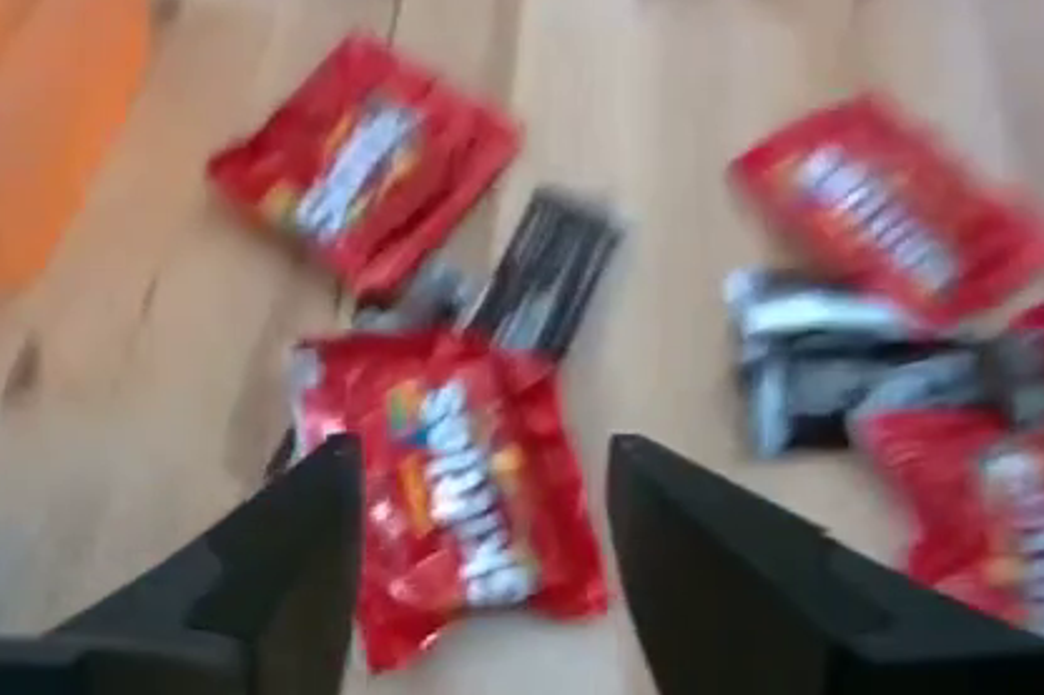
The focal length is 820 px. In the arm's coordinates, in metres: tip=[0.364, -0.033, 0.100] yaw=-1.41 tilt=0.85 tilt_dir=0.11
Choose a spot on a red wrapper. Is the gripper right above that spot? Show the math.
Red wrapper: pixel (452, 493)
Spot straight below the gripper: (437, 598)
Gap right in the picture ~ 0.004 m
Gap up in the picture ~ 0.024 m
Picture right, in the arm's axes = (cos(yaw), sin(yaw)) = (cos(-1.41), sin(-1.41)) = (0.160, -0.987)
Picture up, in the arm's axes = (-sin(yaw), cos(yaw)) = (0.987, 0.160)
Move = gap right * picture right + gap up * picture up = 0.004 * (0.160, -0.987) + 0.024 * (0.987, 0.160) = (0.024, 0.000) m
Target = tip + move = (0.364, -0.033) + (0.024, 0.000) = (0.388, -0.033) m
Length of the move = sqrt(0.024**2 + 0.000**2) = 0.024 m
Lined up (within 0.02 m)? 0.024 >= 0.02, so no
